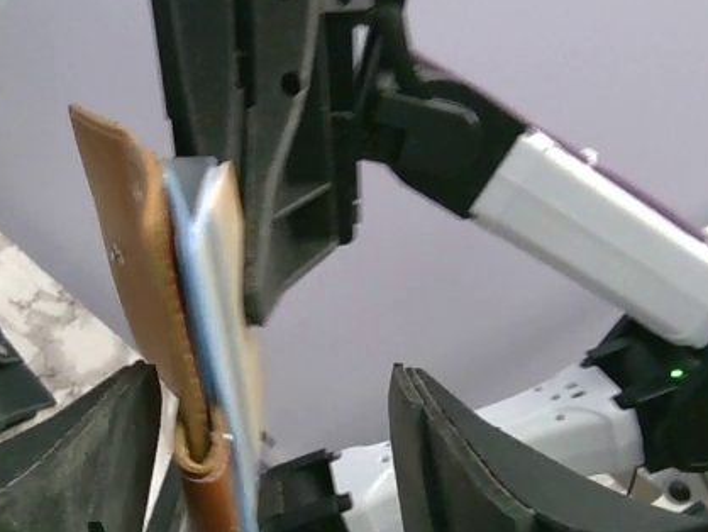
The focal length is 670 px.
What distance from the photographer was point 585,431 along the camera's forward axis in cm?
42.1

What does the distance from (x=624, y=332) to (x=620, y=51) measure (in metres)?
0.336

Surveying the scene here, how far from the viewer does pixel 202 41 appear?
0.211 meters

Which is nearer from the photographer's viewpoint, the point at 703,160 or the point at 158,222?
the point at 158,222

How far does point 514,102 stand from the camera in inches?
26.56

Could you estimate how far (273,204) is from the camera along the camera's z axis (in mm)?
205

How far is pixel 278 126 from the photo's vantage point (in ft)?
0.689

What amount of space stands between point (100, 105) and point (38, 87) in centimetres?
6.4

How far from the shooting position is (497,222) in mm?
353

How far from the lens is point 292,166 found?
243 millimetres

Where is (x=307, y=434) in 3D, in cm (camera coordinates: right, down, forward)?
(-5.5, 19.6, 76.4)

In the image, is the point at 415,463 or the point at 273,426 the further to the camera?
the point at 273,426

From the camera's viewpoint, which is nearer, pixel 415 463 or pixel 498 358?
pixel 415 463

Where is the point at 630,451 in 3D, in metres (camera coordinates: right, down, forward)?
(0.173, 0.117, 0.422)

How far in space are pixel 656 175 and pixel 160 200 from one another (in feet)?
2.240

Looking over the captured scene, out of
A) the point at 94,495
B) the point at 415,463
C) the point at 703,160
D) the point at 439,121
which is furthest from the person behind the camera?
the point at 703,160

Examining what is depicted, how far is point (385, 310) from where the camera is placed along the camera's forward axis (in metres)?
0.727

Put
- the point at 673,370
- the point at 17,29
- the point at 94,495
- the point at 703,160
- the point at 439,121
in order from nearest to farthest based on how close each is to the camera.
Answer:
1. the point at 94,495
2. the point at 439,121
3. the point at 673,370
4. the point at 17,29
5. the point at 703,160

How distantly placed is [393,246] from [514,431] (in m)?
0.308

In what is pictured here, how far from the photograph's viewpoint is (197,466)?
135 mm

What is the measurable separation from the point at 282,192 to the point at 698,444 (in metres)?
0.327

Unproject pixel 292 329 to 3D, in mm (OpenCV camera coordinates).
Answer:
(-69, 70, 726)

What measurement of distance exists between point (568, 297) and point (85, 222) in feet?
1.720
